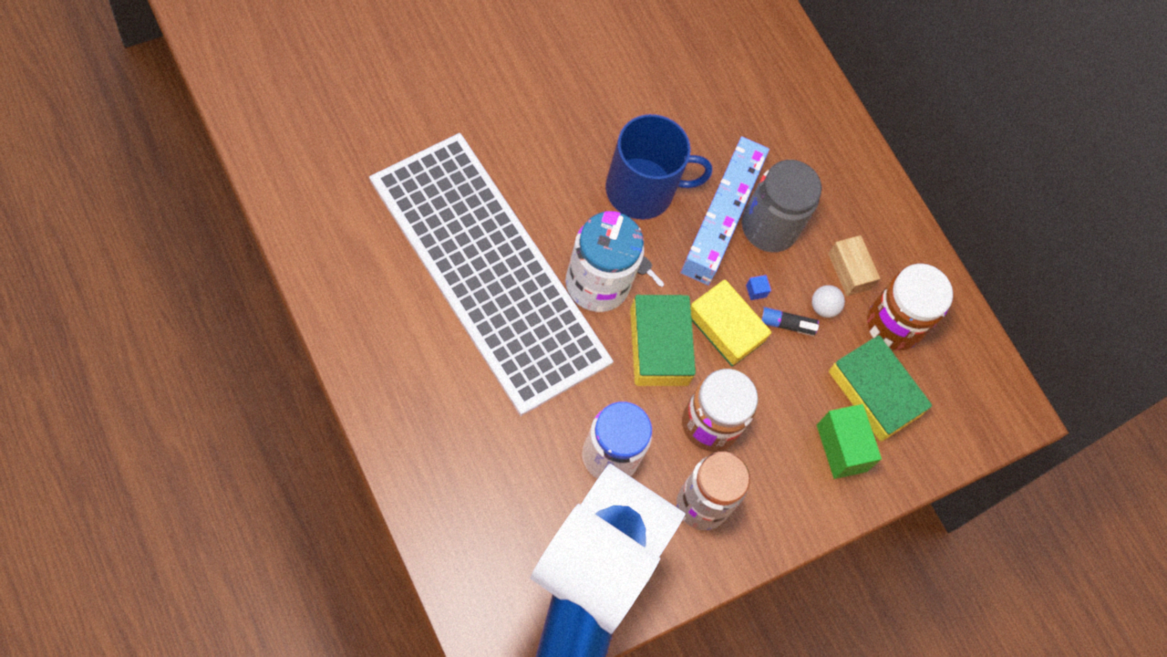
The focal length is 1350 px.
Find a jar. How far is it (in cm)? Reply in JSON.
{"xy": [604, 261], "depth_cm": 154.2}
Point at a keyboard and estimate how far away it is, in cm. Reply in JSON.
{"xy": [490, 274], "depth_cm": 163.6}
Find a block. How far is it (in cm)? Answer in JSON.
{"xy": [848, 441], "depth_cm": 157.2}
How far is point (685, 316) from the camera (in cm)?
162.2
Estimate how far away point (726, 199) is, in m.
1.685
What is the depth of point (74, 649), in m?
2.183
